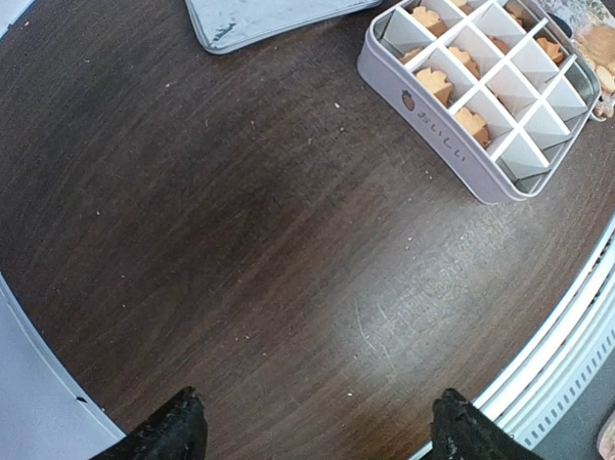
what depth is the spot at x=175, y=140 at The depth is 0.259 meters.
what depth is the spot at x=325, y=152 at The depth is 0.262 meters.
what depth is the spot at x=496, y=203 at The depth is 0.264 meters.
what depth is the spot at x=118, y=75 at The depth is 0.259 meters.
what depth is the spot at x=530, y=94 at The depth is 0.217 meters.
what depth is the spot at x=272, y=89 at The depth is 0.262 meters.
